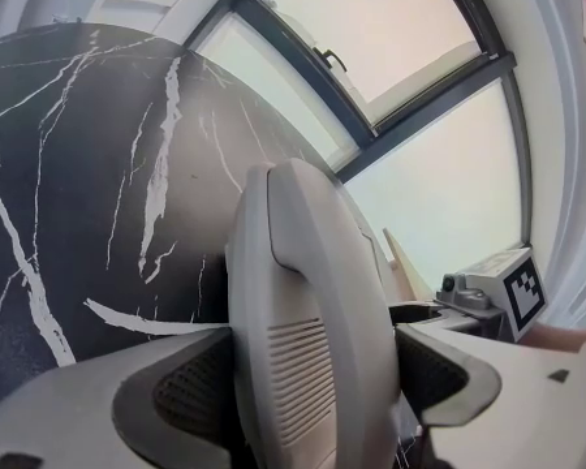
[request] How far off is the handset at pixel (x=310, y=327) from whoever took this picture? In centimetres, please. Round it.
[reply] I'd say 10 centimetres.
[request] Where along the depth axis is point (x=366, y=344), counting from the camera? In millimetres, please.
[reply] Maybe 74 millimetres.
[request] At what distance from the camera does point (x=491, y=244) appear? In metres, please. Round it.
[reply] Maybe 1.19 metres.
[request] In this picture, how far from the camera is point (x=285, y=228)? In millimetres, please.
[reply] I'd say 100 millimetres.
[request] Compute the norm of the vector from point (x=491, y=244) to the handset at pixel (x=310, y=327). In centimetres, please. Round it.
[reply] I'd say 201 centimetres.
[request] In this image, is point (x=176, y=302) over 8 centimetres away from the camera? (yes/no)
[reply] yes
